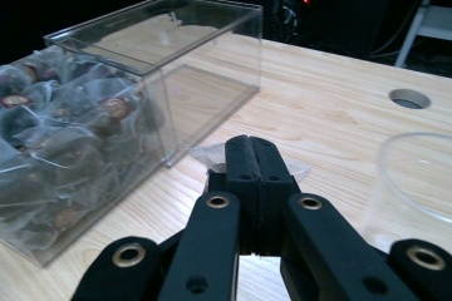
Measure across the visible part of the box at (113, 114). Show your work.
Physical size ≈ 17.7 cm
Opposite edges: (51, 35), (156, 168)
Apparent size = sqrt((156 - 51)^2 + (168 - 35)^2) = 169 px
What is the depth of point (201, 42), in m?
0.25
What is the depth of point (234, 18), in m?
0.34
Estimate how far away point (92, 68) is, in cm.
24.5
